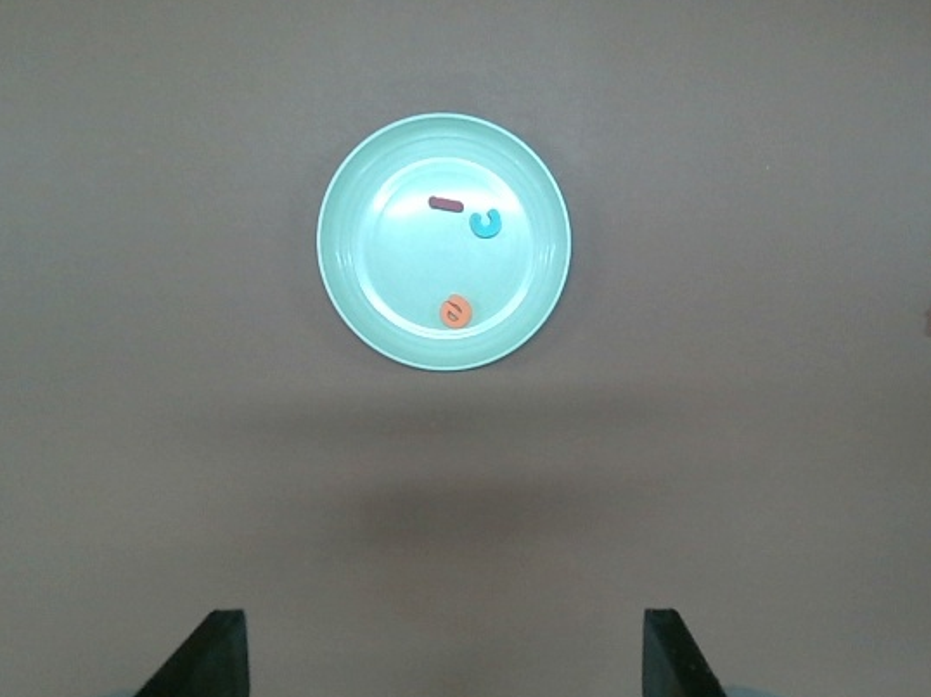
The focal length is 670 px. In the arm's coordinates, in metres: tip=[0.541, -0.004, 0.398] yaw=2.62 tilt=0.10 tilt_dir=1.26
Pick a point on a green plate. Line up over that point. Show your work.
Green plate: pixel (381, 253)
Where the gripper would land: (466, 359)
Error right in the picture ≈ -0.067 m
Error up in the picture ≈ 0.084 m
Picture right, in the arm's axes = (cos(yaw), sin(yaw)) = (cos(2.62), sin(2.62)) = (-0.867, 0.498)
Picture up, in the arm's axes = (-sin(yaw), cos(yaw)) = (-0.498, -0.867)
Move = error right × picture right + error up × picture up = -0.067 × (-0.867, 0.498) + 0.084 × (-0.498, -0.867) = (0.016, -0.106) m
Target = tip + move = (0.541, -0.004) + (0.016, -0.106) = (0.557, -0.110) m
Length of the move = √(0.016² + (-0.106)²) = 0.107 m
Lined up already (within 0.02 m)? 0.107 ≥ 0.02, so no
